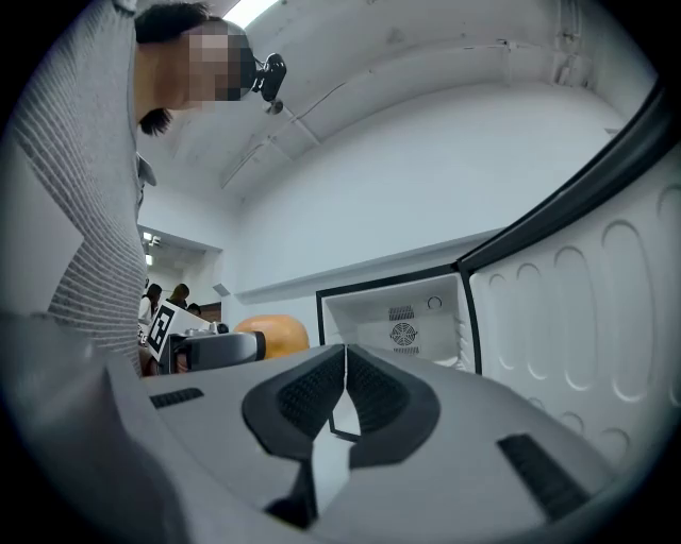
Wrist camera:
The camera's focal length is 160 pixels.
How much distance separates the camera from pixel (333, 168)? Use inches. It's roughly 58.5 inches from the lens.
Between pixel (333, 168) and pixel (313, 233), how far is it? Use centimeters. approx 72.0 centimeters
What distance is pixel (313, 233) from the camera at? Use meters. 1.441 meters, roughly.
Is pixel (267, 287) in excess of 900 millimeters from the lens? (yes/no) Yes
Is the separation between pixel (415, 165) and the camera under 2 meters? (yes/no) Yes
